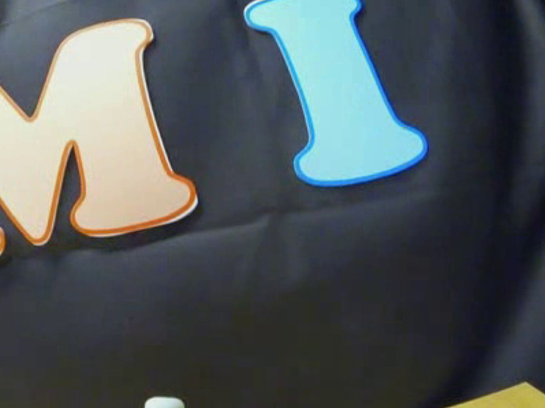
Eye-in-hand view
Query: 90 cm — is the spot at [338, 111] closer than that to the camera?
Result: Yes.
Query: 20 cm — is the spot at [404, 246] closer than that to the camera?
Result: No.
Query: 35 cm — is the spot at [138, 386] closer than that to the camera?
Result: No.
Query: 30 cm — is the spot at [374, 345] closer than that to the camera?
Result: No.
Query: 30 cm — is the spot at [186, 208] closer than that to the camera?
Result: No.
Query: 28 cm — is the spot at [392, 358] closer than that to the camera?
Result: No.
